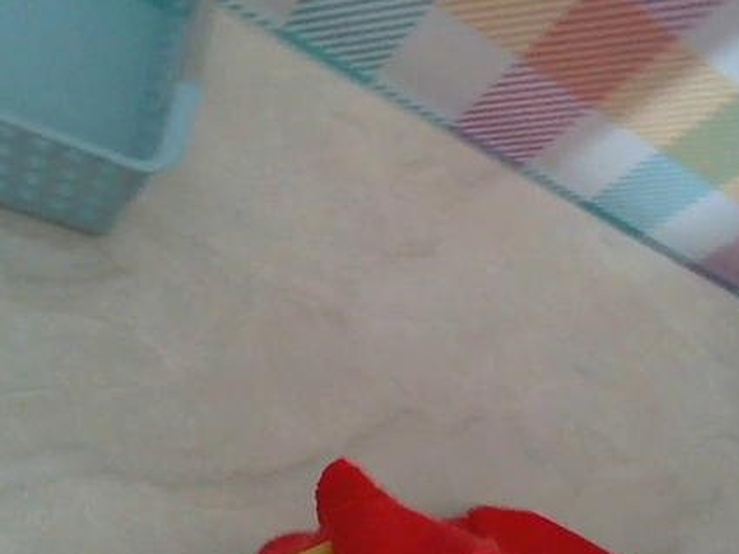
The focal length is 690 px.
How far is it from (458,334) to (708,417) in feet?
0.99

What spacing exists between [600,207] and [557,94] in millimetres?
162

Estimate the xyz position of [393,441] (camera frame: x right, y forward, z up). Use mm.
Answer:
(16, 430, -106)

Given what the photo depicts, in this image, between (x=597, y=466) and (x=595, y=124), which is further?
(x=595, y=124)

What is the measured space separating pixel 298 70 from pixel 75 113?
0.19 meters

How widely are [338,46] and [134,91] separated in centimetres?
19.9

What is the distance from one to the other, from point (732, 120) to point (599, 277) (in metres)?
0.18

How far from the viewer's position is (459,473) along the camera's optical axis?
0.45 meters

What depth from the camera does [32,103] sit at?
39.5 cm

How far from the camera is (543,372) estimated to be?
537mm

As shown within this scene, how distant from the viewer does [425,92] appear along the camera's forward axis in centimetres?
60.7

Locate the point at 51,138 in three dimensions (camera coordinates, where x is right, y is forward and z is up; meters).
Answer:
(-0.139, 0.303, 0.061)

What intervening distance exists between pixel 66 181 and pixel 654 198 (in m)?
0.57

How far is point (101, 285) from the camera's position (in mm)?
374

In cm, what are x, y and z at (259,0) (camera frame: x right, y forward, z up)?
(-8.5, 54.5, 21.5)

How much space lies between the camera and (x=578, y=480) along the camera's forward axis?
0.51m

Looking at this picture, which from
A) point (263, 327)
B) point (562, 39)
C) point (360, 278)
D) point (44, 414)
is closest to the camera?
point (44, 414)

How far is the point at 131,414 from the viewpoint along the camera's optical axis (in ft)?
1.15

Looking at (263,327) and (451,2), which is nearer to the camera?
(263,327)

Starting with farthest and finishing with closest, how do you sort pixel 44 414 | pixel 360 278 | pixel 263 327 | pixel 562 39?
pixel 562 39 > pixel 360 278 > pixel 263 327 > pixel 44 414

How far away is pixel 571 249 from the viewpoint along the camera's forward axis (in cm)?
63.0

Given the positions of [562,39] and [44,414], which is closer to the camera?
[44,414]

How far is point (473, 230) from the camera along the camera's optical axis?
0.57 meters
